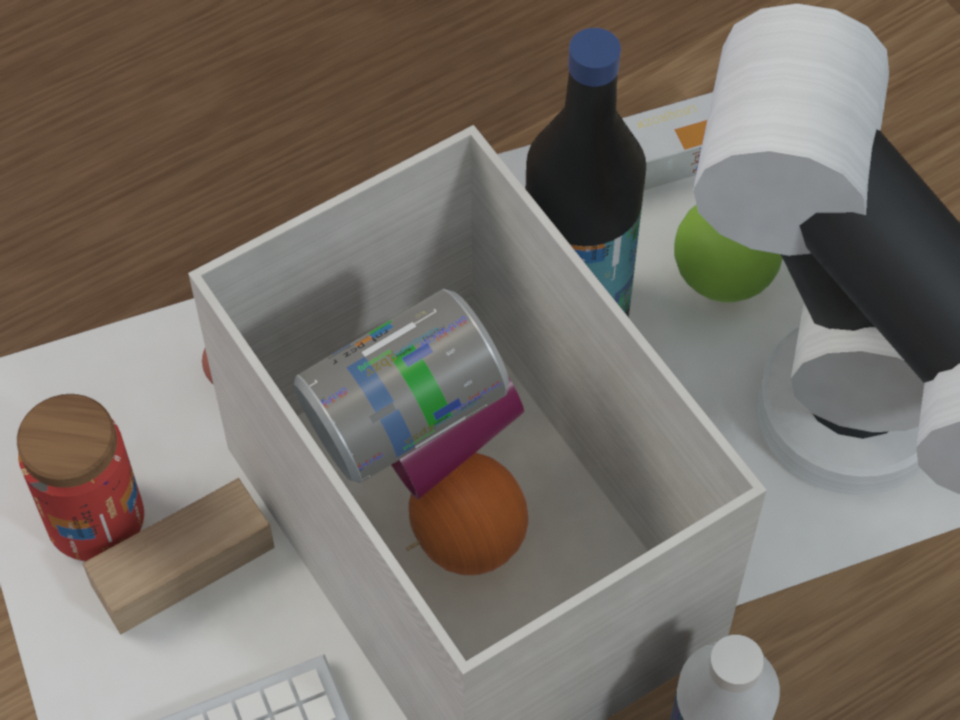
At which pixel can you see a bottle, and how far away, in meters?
(727, 683), 1.168 meters

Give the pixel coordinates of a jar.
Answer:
(79,475)

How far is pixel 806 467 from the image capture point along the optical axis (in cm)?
137.3

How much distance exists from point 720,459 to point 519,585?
0.233 metres

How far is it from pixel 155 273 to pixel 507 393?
1.043m

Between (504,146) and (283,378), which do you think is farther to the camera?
(504,146)

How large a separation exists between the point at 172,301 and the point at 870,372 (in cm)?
112.1

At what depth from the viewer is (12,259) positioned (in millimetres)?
2256

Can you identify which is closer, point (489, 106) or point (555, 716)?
point (555, 716)

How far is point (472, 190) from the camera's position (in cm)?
131.6

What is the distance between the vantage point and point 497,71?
7.834 feet

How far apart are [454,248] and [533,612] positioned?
24.5 centimetres

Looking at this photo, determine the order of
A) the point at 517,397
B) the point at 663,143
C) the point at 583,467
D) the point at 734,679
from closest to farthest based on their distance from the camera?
1. the point at 734,679
2. the point at 517,397
3. the point at 583,467
4. the point at 663,143

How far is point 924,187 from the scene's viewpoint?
45.17 inches

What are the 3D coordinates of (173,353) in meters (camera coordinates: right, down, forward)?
(-0.215, -0.005, 1.443)

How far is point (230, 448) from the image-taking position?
1395 mm

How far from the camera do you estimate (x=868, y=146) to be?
1132 millimetres

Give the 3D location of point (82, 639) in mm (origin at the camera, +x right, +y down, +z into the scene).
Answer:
(-257, 181, 1334)

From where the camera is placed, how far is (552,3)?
8.003ft
